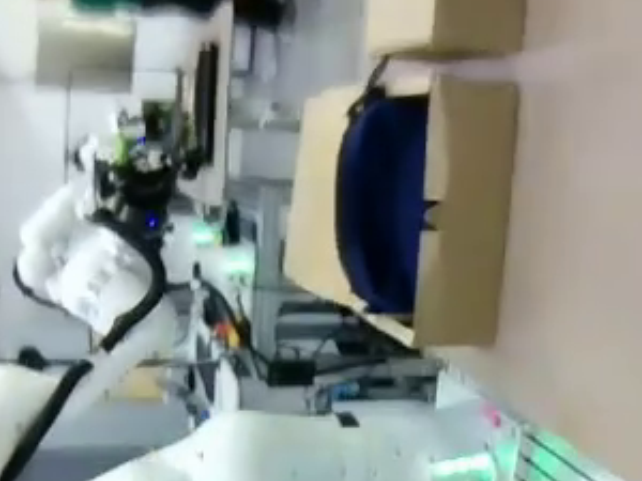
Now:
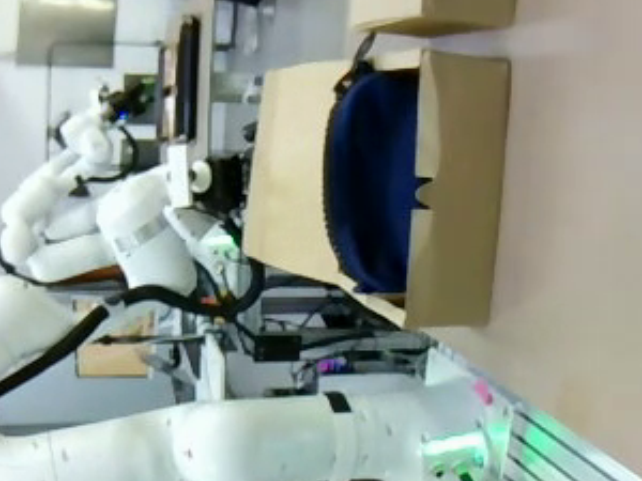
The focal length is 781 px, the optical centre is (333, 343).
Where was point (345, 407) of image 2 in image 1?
[354, 423]
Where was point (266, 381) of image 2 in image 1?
[279, 406]
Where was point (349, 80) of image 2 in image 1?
[362, 104]
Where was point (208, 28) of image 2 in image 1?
[226, 55]
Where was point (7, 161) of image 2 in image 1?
[25, 185]
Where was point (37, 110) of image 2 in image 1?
[56, 134]
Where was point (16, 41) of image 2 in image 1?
[35, 64]
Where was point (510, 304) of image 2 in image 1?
[516, 324]
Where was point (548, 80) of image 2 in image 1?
[553, 104]
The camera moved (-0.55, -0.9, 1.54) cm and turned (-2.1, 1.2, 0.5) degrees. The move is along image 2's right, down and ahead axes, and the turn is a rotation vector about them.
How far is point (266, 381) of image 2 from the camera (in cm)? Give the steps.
Match in image 1: (279, 406)
Lens distortion: small
With the camera's turn undone = (279, 406) rotated by (2.1, -1.2, -0.5) degrees = (263, 378)
Disparity in x = 263 - 266 = -3 px, too small to triangulate
Estimated depth ~ 294.2 cm
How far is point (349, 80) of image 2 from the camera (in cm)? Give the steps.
Match in image 1: (362, 104)
Lens distortion: too large to triangulate
Estimated depth ~ 74.3 cm
